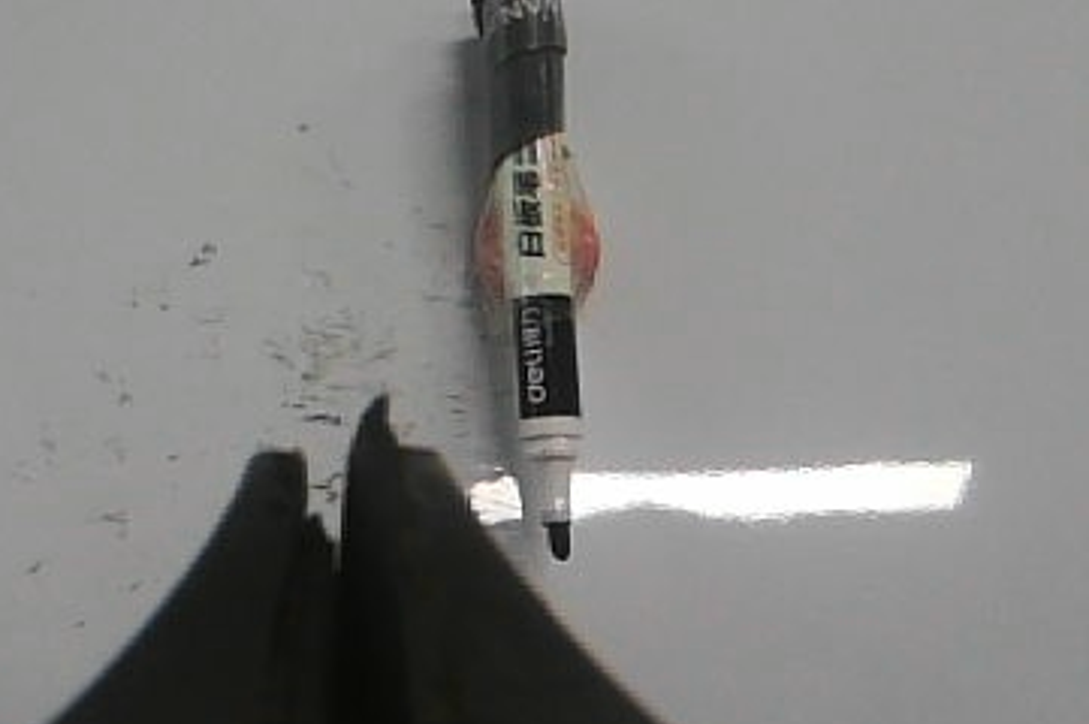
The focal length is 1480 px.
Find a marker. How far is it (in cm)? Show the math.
Location: (535, 224)
Edge pixels: (481, 273), (598, 256)
Apparent span = sqrt((598 - 481)^2 + (273 - 256)^2) = 118 px
Real span: about 2.8 cm
Depth = focal length * real span / apparent span = 1480 * 2.8 / 118 = 35.1 cm
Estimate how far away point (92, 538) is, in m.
0.347
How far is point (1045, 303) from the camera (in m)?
0.361
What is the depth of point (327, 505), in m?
0.349
